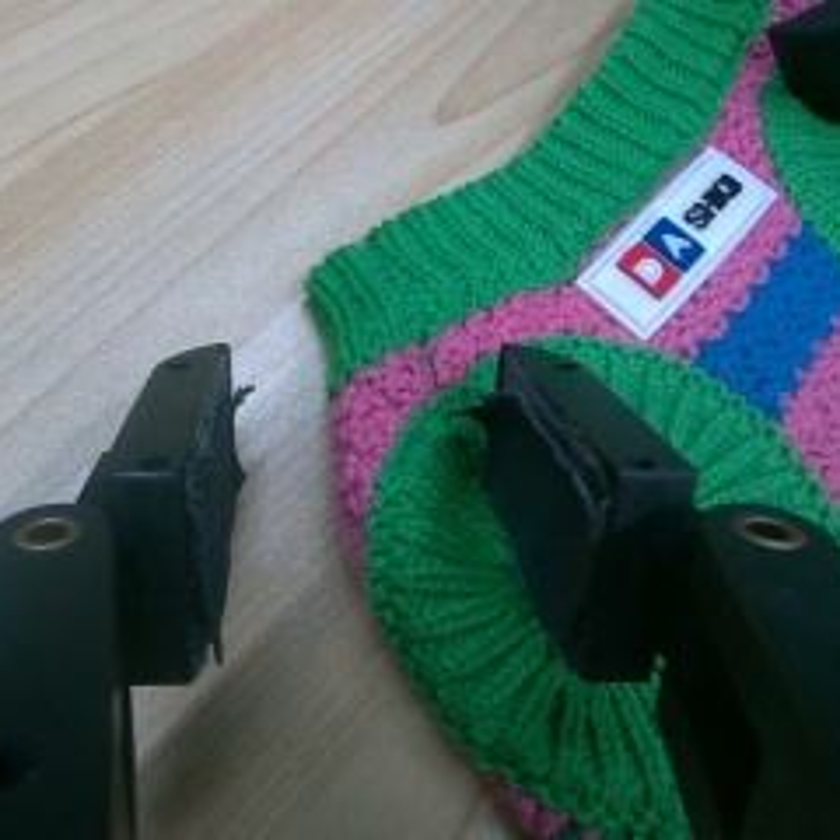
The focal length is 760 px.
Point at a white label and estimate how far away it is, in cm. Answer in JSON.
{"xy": [691, 229], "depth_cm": 12.5}
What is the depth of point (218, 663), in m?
0.101
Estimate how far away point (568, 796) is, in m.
0.083
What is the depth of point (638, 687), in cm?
8.7
